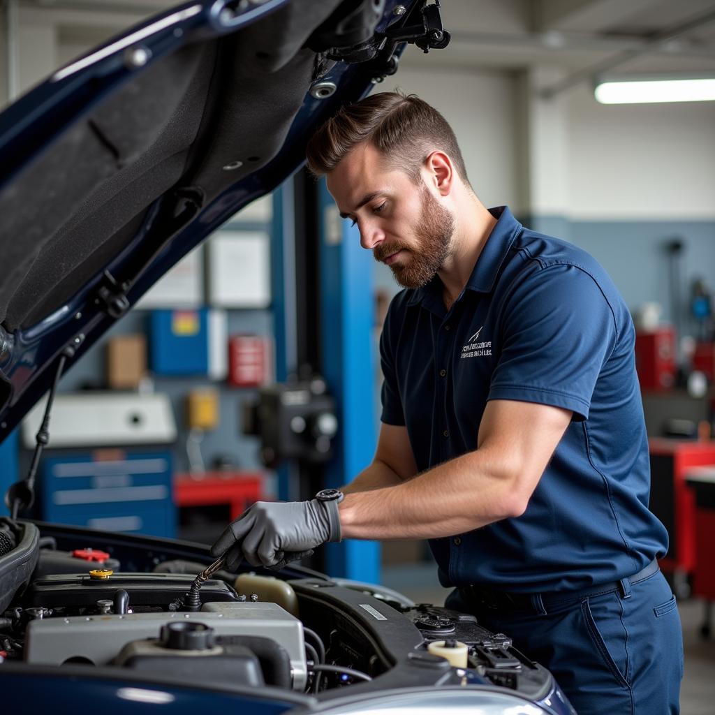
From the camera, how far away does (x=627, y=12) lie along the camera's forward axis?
5.38 m

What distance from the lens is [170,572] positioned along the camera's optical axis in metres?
1.46

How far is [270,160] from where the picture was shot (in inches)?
60.8

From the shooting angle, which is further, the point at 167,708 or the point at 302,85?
the point at 302,85

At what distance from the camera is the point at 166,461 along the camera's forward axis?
492 cm

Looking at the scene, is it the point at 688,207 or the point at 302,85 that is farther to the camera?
the point at 688,207

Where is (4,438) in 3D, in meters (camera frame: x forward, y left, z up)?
(1.56, 0.60, -0.14)

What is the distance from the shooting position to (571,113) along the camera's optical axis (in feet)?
21.9

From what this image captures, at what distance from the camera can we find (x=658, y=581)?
55.3 inches

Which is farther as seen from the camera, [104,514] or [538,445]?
[104,514]

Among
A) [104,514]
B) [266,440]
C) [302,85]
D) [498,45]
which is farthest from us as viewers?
[498,45]

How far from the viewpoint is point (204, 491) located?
16.8ft

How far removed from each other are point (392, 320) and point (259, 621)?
788 mm

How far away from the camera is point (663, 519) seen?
475cm

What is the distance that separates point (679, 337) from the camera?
6.84 metres

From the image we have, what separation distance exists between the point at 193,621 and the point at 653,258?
6.31 metres

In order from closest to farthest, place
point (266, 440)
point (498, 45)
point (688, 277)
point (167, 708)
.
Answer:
point (167, 708)
point (266, 440)
point (498, 45)
point (688, 277)

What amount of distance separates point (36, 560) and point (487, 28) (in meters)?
5.18

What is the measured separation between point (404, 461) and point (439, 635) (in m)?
0.57

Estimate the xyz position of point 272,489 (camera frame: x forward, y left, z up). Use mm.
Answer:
(5781, 536, -836)

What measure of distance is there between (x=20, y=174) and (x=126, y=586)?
625mm

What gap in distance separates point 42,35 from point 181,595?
4660 mm

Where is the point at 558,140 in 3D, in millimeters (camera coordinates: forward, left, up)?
(6336, -1395, 1501)
